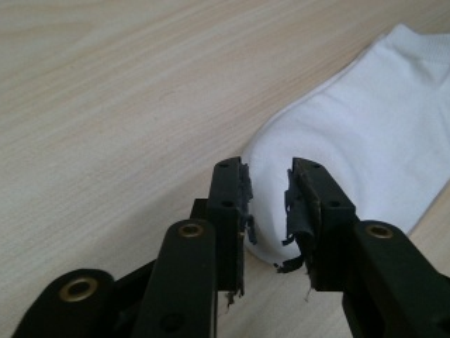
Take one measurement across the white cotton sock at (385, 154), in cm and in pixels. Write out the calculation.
Actual span: about 8.9 cm
Edges: (330, 80), (426, 210)
Apparent span = sqrt((426 - 330)^2 + (210 - 80)^2) = 162 px
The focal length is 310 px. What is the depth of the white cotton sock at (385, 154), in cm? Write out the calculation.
Distance = focal length * actual span / apparent span = 310 * 8.9 / 162 = 17.0 cm
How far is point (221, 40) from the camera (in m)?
0.181
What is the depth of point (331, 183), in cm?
7.8
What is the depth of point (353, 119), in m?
0.160
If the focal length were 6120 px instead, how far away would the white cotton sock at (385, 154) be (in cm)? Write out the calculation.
Distance = focal length * actual span / apparent span = 6120 * 8.9 / 162 = 336.2 cm
